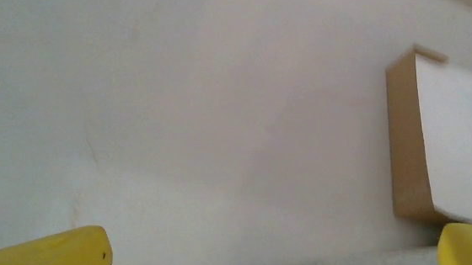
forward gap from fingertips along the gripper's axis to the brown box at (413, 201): 20.2 centimeters
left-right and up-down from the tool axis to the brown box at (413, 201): Right by 14.6 centimeters and down by 15.2 centimeters
